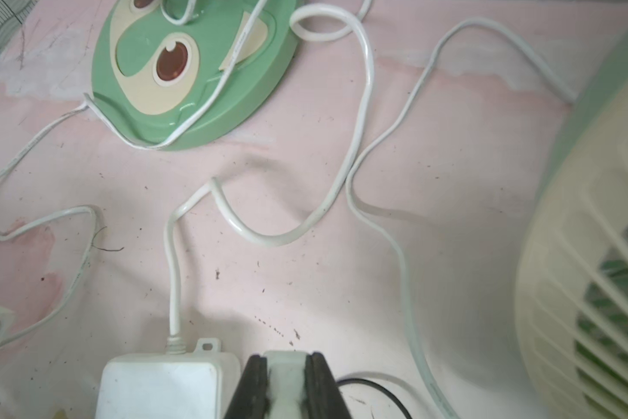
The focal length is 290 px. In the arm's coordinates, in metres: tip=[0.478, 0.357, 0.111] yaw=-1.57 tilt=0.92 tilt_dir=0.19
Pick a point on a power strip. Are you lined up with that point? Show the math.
Power strip: at (160, 408)
Spot straight below the gripper: (284, 372)
Gap right in the image ≈ -0.082 m
Gap up in the image ≈ -0.020 m
Image right, in the arm's axes = (cos(yaw), sin(yaw)) = (cos(-1.57), sin(-1.57)) = (0.001, -1.000)
Image up, in the arm's axes = (-sin(yaw), cos(yaw)) = (1.000, 0.001)
Move = gap right · image right + gap up · image up = -0.082 · (0.001, -1.000) + (-0.020) · (1.000, 0.001) = (-0.020, 0.082) m
New position = tip + move = (0.478, 0.357) + (-0.020, 0.082) = (0.458, 0.439) m
Length of the move = √((-0.020)² + 0.082²) = 0.084 m
Lined up (within 0.02 m)? 0.084 ≥ 0.02, so no
